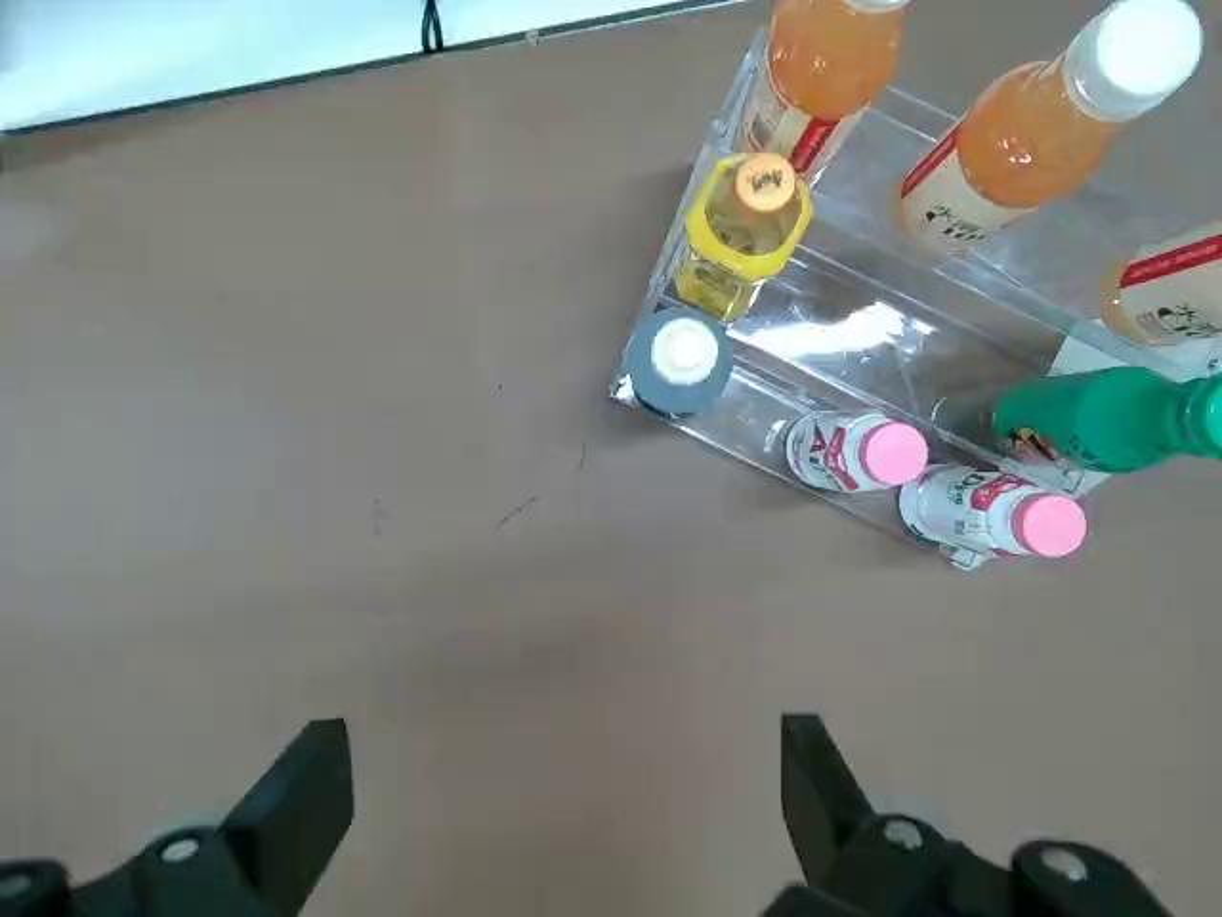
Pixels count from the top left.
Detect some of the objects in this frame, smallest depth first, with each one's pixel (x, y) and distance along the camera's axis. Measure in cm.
1. yellow bottle: [1041, 128]; 31.1 cm
2. yellow bottle: [825, 62]; 33.5 cm
3. yellow bottle: [745, 222]; 36.6 cm
4. green bottle: [1117, 419]; 42.2 cm
5. white bottle pink cap: [1047, 524]; 45.6 cm
6. white bottle pink cap: [894, 453]; 45.6 cm
7. clear plastic tray: [858, 316]; 59.4 cm

